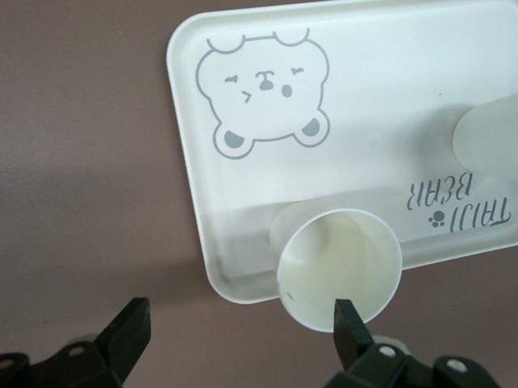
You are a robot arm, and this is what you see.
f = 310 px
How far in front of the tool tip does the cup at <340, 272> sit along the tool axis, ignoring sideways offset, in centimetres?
8.0
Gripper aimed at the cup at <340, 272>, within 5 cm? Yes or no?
no
